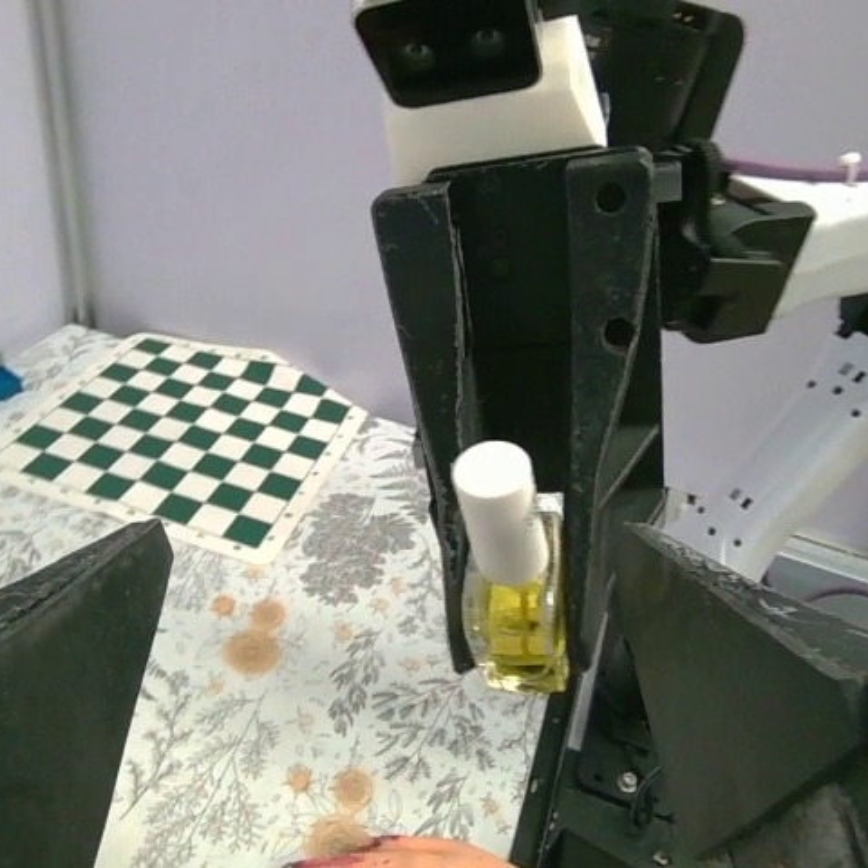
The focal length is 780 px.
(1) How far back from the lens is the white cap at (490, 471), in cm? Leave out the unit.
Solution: 15.5
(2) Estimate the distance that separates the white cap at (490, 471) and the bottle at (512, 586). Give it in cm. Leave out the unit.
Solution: 3.1
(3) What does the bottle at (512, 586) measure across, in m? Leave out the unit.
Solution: 0.022
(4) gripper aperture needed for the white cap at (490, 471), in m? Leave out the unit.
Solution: 0.015
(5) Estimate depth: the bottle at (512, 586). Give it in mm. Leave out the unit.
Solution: 170
